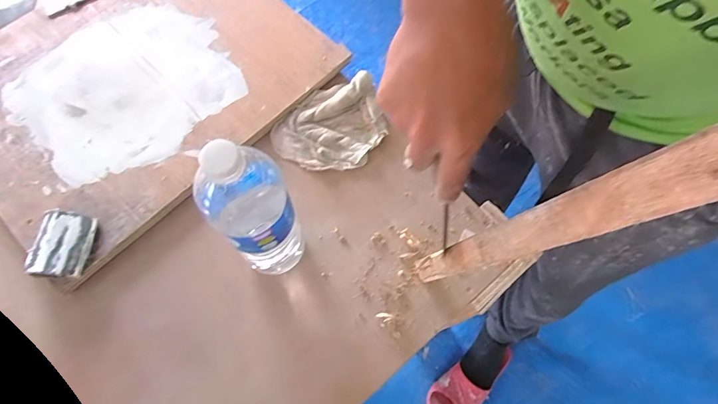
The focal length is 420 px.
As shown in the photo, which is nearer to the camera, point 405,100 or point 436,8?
point 436,8

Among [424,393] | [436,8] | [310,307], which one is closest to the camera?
[436,8]

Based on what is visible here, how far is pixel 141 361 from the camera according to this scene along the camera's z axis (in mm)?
511

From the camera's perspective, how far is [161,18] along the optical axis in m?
0.670

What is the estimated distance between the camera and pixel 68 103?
615mm

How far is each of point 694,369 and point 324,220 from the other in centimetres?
124.8

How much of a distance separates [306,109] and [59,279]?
385 millimetres

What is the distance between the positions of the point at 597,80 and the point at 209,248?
473 mm

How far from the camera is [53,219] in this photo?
533 millimetres

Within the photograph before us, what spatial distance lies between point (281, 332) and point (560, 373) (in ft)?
3.167

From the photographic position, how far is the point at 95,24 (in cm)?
67.2

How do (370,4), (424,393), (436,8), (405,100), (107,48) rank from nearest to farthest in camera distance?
(436,8), (405,100), (107,48), (424,393), (370,4)

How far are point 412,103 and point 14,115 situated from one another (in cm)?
62.7

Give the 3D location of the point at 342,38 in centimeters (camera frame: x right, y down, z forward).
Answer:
(-6.4, -61.4, 159.4)

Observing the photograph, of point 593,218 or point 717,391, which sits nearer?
point 593,218

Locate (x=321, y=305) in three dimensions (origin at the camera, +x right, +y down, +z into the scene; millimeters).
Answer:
(-47, 130, 532)

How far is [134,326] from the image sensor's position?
1.715ft

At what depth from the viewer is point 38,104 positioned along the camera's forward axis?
2.019 feet

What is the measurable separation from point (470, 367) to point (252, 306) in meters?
0.800

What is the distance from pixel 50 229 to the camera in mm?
529

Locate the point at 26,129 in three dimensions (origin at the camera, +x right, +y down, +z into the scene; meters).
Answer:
(-0.472, -0.102, 0.600)

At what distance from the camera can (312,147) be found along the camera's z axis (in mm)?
596

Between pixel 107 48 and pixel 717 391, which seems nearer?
pixel 107 48
